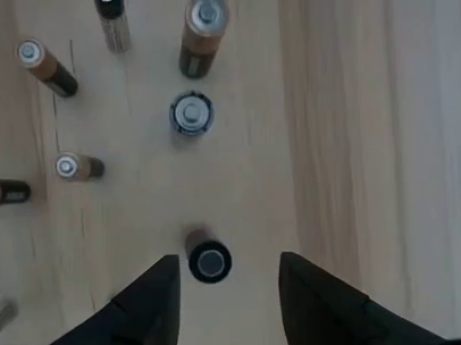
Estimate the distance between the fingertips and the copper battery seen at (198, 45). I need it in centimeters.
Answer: 7.3
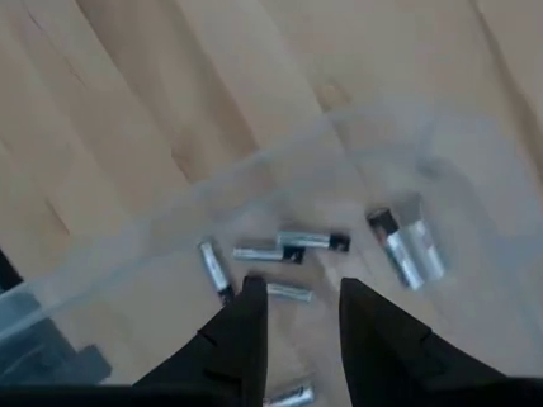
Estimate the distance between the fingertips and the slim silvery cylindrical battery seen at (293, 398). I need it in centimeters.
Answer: 19.4
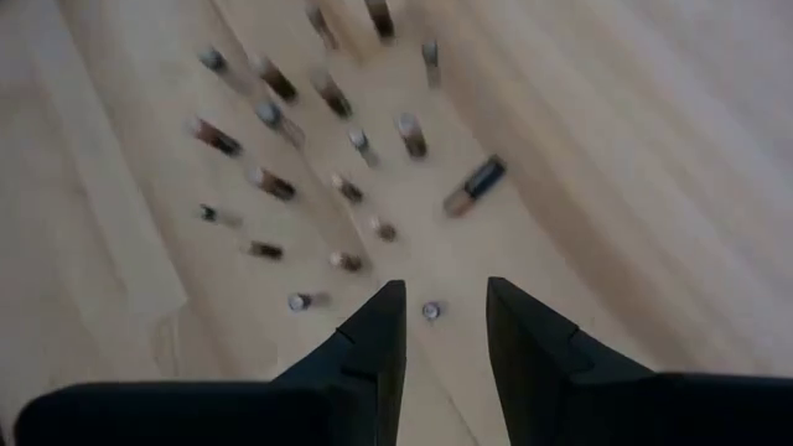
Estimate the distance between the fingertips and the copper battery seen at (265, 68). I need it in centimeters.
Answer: 23.6
